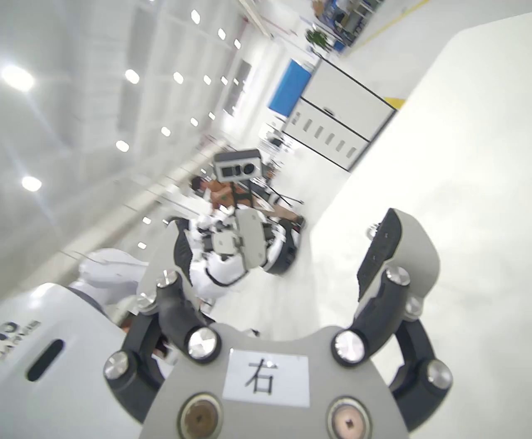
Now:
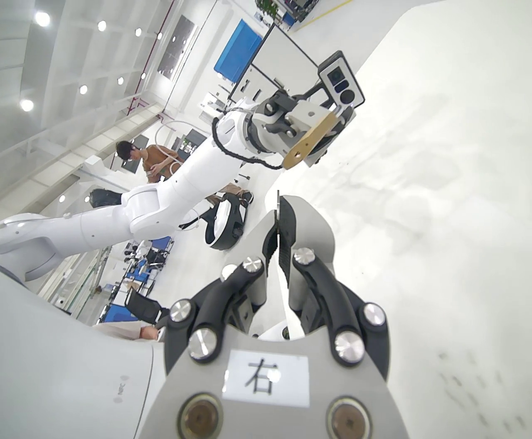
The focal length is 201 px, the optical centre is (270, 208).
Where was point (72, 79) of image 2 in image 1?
[156, 123]
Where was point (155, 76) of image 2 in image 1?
[221, 114]
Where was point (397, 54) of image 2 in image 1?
[446, 88]
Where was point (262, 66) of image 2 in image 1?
[311, 98]
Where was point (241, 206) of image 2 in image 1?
[294, 231]
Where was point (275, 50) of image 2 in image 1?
[324, 81]
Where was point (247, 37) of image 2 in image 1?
[297, 75]
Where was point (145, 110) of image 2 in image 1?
[213, 144]
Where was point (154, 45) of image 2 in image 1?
[220, 88]
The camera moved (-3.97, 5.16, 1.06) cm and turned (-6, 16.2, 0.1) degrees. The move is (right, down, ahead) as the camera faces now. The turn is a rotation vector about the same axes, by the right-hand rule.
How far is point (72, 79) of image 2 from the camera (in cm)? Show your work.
Same point in image 1: (156, 123)
Lens distortion: too large to triangulate
Depth ~ 332.9 cm
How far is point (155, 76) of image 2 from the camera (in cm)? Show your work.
Same point in image 1: (221, 114)
Lens distortion: too large to triangulate
Depth ~ 527.9 cm
